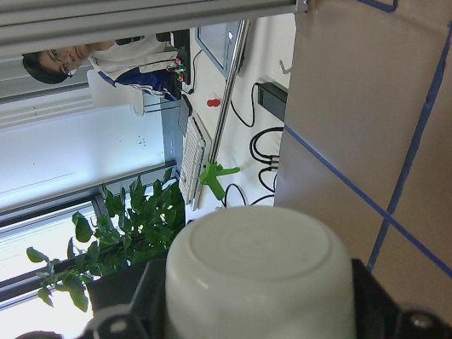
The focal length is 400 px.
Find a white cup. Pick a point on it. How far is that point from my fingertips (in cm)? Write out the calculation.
Where the fingertips would meet: pixel (253, 277), depth ≈ 16.0 cm
White cup: pixel (254, 272), depth ≈ 10.7 cm
Ahead = object depth - fingertip depth = 10.7 - 16.0 = -5.3 cm
Right of the fingertips ≈ -0.4 cm
Down from the fingertips ≈ -2.0 cm
Distance = √(ahead² + right² + down²) = √((-5.3)² + (-0.4)² + (-2.0)²) = 5.7 cm
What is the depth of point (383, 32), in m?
0.453
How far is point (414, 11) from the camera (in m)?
0.411
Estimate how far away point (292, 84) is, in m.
0.637
